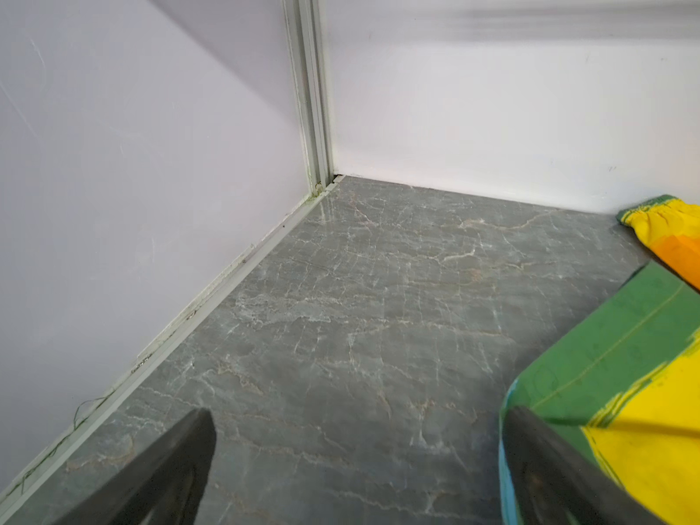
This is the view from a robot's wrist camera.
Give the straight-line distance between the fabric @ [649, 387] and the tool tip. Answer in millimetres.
Something like 221 mm.
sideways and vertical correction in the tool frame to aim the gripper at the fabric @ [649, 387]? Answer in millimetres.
You'd move 196 mm to the right and 70 mm down.
